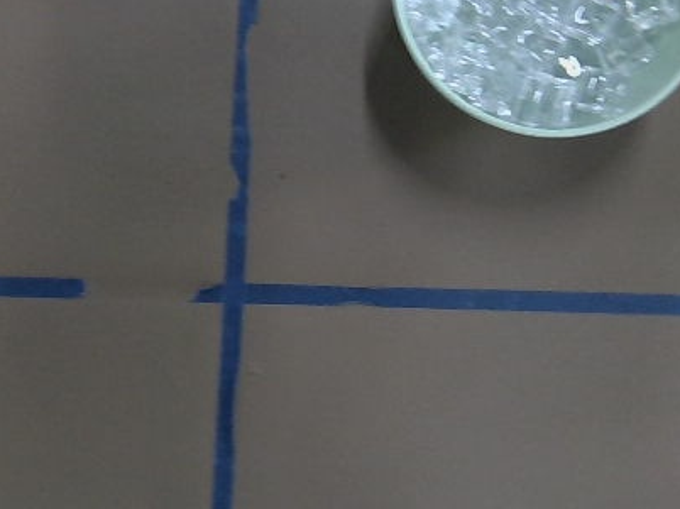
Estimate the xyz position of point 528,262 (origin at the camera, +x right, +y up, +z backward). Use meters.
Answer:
(0.090, -0.004, -0.380)

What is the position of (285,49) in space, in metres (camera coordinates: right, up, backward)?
(-0.027, 0.100, -0.377)

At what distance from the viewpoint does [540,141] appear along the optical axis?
0.38m

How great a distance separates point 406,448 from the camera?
380 millimetres

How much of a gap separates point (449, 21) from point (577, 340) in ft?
0.54

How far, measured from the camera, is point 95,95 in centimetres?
37.5

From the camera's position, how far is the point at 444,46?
1.104 feet

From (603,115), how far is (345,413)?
17.9 cm

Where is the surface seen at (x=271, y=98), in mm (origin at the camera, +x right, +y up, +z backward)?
(-33, 76, -377)

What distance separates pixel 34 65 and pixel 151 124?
6.5 cm

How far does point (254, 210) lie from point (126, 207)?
0.206 ft

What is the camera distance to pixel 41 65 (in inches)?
14.76

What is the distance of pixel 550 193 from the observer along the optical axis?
1.247ft

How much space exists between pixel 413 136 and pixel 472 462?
0.16m

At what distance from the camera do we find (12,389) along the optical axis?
1.233 feet

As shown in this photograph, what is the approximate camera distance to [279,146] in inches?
14.85

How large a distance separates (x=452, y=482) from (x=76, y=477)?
17.8 centimetres

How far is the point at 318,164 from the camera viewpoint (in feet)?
1.24
